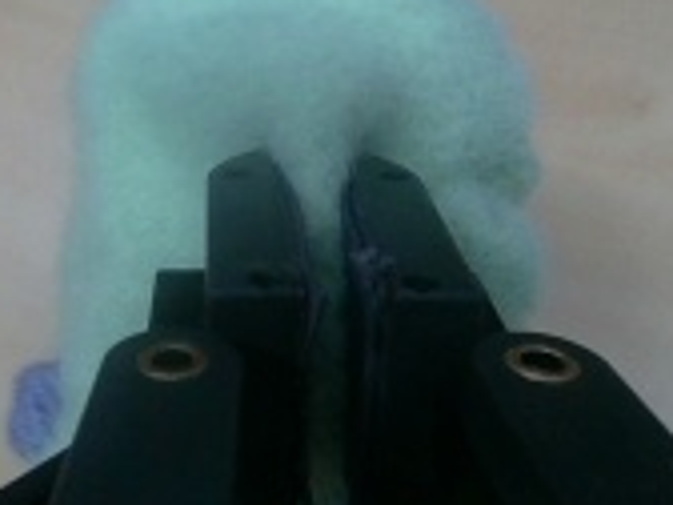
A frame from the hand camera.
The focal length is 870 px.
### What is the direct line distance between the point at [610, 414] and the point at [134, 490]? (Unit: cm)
Approx. 3.5 cm.

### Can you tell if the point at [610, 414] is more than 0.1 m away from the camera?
No.

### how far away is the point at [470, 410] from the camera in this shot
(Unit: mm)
Approx. 71 mm.

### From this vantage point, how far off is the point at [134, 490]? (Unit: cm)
Approx. 5.5 cm.

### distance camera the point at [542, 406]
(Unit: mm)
Approx. 67 mm.

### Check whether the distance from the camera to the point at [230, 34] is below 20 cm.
Yes.

